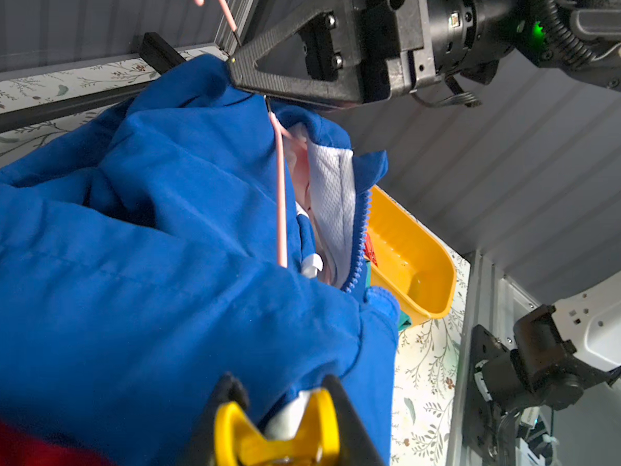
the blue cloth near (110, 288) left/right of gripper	Left
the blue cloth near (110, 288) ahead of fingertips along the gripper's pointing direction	3 centimeters
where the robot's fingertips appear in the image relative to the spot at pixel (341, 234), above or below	Below
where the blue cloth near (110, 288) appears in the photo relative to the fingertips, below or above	Above
